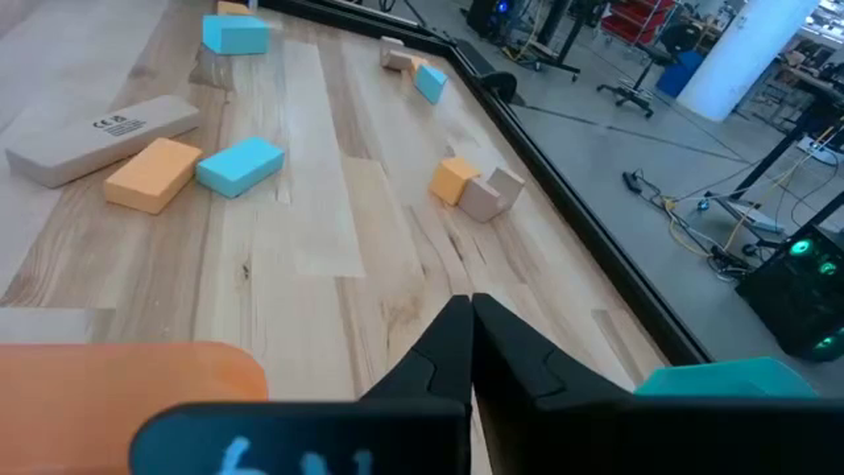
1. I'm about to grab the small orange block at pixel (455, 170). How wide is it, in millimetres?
41 millimeters
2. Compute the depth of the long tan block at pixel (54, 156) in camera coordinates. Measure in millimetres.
252 millimeters
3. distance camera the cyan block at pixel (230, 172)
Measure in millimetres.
291 millimeters
